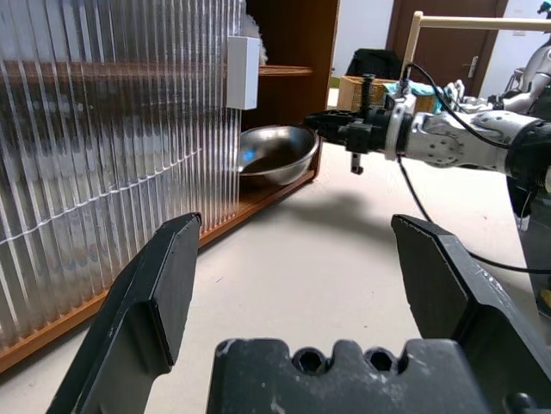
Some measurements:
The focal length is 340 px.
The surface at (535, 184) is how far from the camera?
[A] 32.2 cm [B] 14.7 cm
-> A
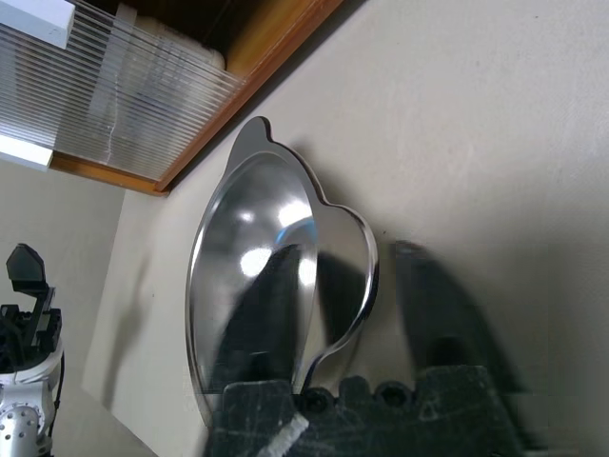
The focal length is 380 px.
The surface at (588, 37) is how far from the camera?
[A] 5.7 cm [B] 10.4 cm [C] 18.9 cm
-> B
